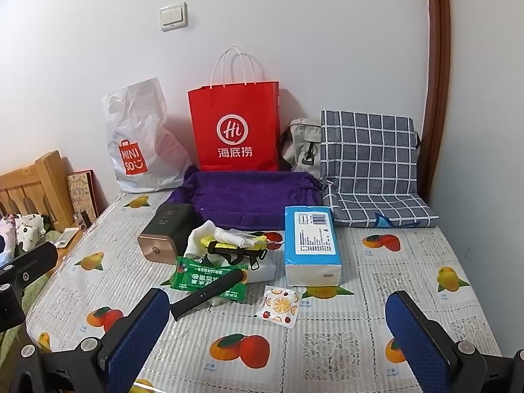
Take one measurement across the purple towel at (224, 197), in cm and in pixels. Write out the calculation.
Real size ≈ 36.4 cm
Edge pixels: (170, 195), (321, 203)
Size in the image = √((321 − 170)² + (203 − 195)²) = 151 px
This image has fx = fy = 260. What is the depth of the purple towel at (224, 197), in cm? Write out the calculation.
Distance from the camera = focal length × real size / size in the image = 260 × 36.4 / 151 = 62.7 cm
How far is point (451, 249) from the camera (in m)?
0.467
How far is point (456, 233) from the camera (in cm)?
60.9
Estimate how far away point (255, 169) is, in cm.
70.2
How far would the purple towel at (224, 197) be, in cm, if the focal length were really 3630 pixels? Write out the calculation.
Distance from the camera = focal length × real size / size in the image = 3630 × 36.4 / 151 = 875.0 cm
